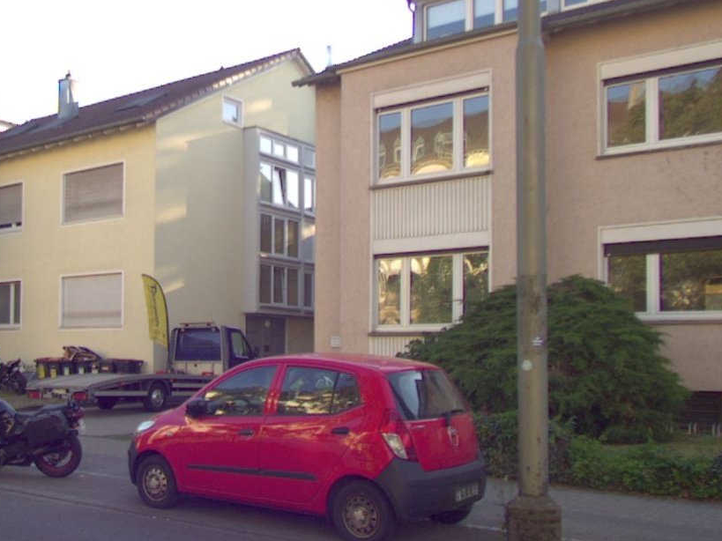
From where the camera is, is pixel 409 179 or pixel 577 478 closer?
pixel 577 478

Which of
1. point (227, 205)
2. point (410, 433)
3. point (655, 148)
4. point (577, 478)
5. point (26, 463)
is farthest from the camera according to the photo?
point (227, 205)

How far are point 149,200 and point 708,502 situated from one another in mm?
17554

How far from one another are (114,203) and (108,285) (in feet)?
7.56

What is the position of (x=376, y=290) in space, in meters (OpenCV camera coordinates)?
(0.27, 0.41, 19.46)

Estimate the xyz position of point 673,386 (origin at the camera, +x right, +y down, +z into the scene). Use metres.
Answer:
(4.69, 1.77, 14.99)

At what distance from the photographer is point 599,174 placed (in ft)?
60.2

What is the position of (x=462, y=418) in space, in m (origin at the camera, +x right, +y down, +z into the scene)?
(0.82, 1.22, 7.71)

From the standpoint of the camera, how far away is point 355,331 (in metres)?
19.5

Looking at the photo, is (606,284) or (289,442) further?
(606,284)

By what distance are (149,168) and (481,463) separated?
726 inches

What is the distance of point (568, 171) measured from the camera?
1864cm

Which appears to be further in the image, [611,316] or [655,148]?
[655,148]

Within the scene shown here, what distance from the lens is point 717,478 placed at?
10093 millimetres

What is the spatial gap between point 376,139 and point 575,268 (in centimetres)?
482

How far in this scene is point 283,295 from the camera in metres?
28.7

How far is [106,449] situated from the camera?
13.0 meters

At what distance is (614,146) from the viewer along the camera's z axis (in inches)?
724

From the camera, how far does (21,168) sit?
88.6 ft

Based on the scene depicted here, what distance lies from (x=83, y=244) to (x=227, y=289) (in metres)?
4.60

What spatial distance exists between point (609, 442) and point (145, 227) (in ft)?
45.7

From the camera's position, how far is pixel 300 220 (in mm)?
29570

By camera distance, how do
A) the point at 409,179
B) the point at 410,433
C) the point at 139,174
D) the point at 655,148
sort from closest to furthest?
the point at 410,433
the point at 655,148
the point at 409,179
the point at 139,174
